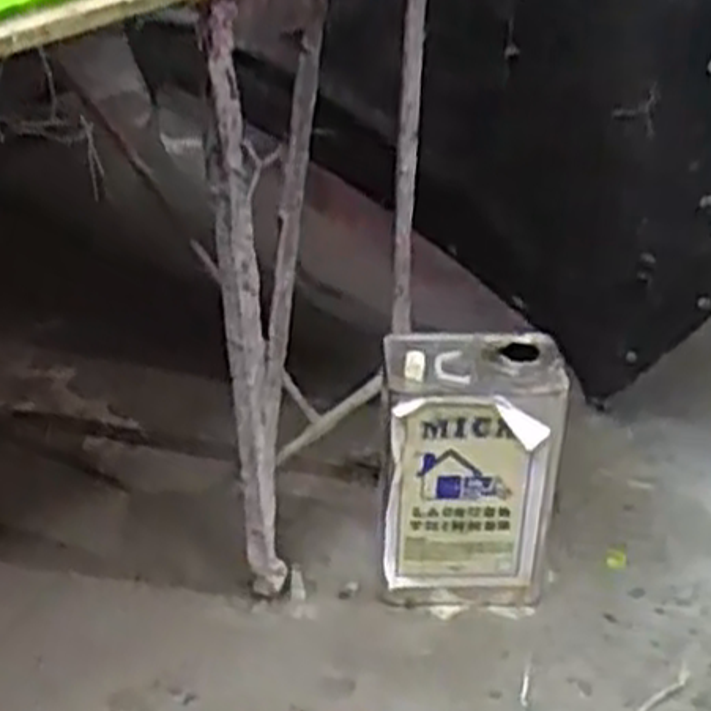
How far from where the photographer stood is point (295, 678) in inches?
40.70

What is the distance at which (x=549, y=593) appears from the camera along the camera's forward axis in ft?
3.68

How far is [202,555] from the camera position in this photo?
1.17m

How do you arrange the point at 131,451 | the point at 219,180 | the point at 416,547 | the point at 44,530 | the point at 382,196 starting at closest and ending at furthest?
the point at 219,180 → the point at 416,547 → the point at 44,530 → the point at 131,451 → the point at 382,196

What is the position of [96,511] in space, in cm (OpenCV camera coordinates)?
(-27.1, 16.3, 121.5)

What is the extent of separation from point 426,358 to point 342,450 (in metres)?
0.27

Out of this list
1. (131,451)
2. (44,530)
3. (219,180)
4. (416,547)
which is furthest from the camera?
(131,451)

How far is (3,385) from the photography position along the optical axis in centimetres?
146.4

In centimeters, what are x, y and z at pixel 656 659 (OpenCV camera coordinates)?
(27.0, 27.3, 104.9)

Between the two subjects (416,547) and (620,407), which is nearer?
(416,547)

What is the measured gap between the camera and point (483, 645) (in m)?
1.03

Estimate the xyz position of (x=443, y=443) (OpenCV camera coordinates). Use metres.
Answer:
(0.077, 0.077, 1.021)

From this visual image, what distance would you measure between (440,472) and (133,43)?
5.954 feet

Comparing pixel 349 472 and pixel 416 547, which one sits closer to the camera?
pixel 416 547

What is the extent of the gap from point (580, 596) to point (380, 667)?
0.22 meters

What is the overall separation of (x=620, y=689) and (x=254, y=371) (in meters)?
0.42

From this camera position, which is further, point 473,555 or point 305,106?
point 473,555

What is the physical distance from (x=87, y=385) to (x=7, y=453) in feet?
0.55

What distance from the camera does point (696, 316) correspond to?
47.99 inches

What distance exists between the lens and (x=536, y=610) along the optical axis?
43.31 inches

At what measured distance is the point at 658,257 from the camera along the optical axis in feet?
3.78

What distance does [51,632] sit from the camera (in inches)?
42.32

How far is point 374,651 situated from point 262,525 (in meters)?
0.15
